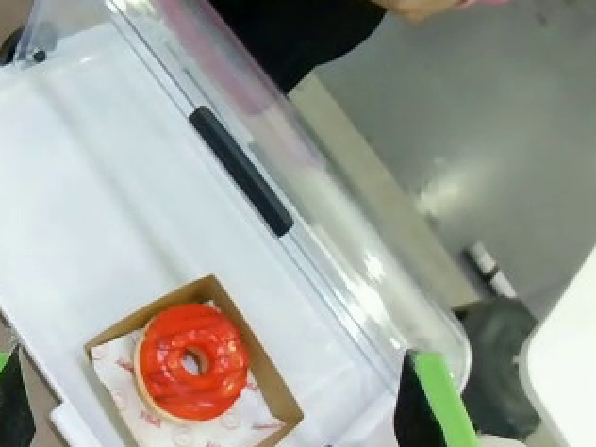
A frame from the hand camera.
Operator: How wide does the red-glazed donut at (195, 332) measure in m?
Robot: The estimated width of the red-glazed donut at (195, 332) is 0.091 metres.
